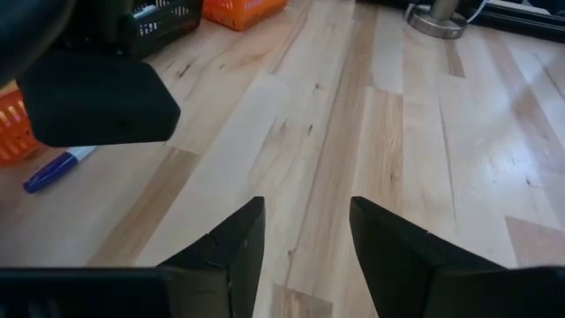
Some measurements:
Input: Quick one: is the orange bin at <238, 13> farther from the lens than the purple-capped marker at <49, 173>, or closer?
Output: farther
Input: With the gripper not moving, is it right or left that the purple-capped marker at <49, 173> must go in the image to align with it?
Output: right
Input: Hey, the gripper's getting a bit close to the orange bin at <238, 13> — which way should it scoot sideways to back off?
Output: right
